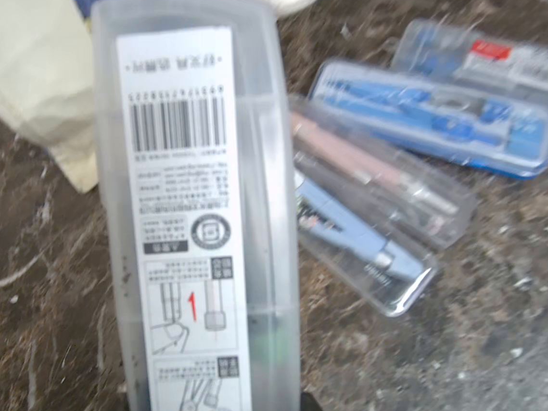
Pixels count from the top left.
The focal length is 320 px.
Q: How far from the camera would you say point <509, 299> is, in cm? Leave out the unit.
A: 22.0
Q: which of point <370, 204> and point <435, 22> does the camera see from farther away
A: point <435, 22>
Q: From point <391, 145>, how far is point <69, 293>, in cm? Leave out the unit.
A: 25.4
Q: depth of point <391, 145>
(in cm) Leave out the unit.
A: 25.1
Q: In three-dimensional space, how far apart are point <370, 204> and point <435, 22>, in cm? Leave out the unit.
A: 17.5
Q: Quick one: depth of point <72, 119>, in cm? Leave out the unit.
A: 18.9
